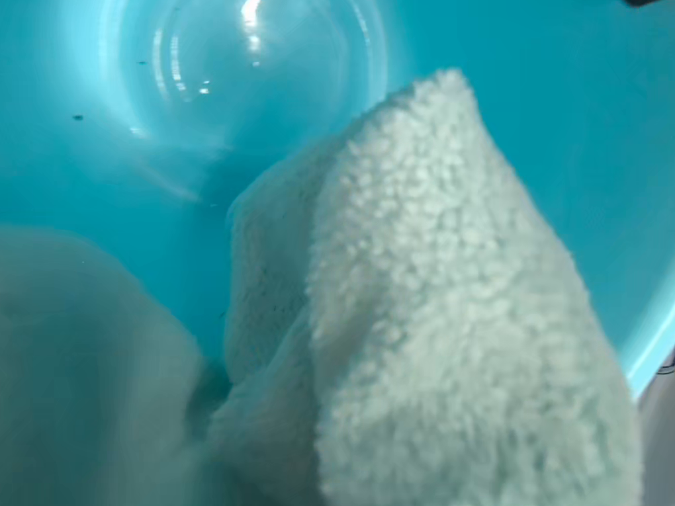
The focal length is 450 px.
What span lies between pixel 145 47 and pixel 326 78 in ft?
0.229

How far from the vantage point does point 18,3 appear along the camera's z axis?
15.8 centimetres

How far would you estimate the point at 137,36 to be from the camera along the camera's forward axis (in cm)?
18.0

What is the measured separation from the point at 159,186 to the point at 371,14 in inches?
4.20

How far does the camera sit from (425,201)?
60mm

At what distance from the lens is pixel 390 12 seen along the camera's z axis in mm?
170

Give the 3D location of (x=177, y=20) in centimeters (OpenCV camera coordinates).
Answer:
(-6.2, -8.7, 18.2)

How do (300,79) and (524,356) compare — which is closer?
(524,356)

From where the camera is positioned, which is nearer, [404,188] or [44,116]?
[404,188]

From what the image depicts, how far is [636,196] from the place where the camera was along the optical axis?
11.8 cm

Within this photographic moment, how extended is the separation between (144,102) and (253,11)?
0.055m

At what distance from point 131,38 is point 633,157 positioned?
18.5 cm

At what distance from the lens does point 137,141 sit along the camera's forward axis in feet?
0.616

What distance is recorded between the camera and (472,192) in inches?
2.38

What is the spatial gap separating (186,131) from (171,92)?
15mm

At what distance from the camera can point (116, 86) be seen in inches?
7.19

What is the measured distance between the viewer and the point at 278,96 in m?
0.193

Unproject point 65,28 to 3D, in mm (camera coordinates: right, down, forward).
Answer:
(-94, -75, 169)

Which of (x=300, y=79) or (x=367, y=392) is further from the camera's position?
(x=300, y=79)

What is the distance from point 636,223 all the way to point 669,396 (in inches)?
23.28

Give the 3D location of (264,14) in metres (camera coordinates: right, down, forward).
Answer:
(-0.029, -0.093, 0.184)
